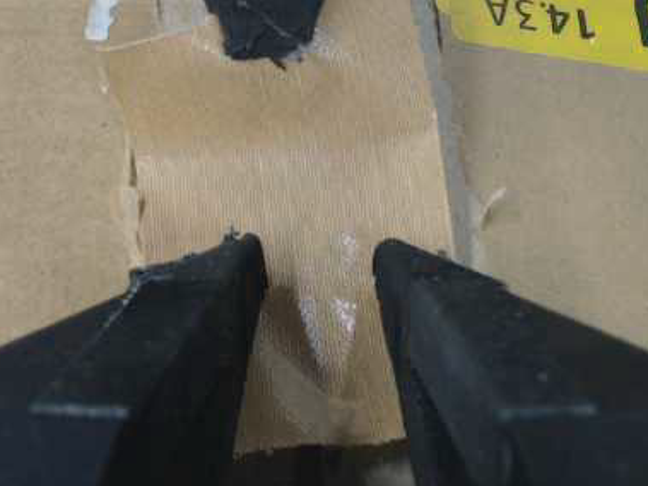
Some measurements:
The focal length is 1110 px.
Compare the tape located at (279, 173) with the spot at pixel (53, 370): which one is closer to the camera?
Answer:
spot at pixel (53, 370)
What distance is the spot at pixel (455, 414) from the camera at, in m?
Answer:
0.113
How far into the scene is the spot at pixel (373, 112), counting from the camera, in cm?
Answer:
18.5
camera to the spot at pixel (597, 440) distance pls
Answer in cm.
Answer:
9.2
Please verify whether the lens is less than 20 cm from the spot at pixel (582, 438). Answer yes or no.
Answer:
yes
